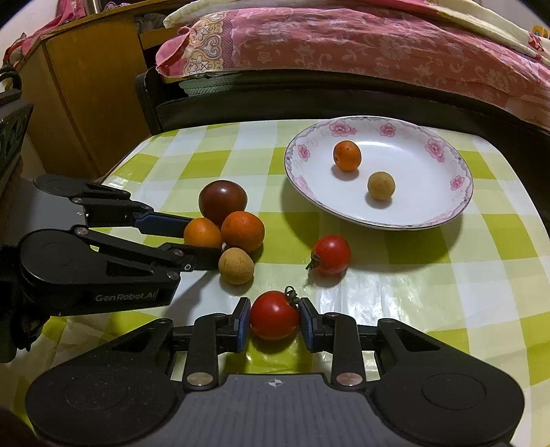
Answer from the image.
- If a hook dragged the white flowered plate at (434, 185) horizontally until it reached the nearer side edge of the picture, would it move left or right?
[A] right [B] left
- A
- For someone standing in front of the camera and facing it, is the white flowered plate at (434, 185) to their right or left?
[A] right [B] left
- B
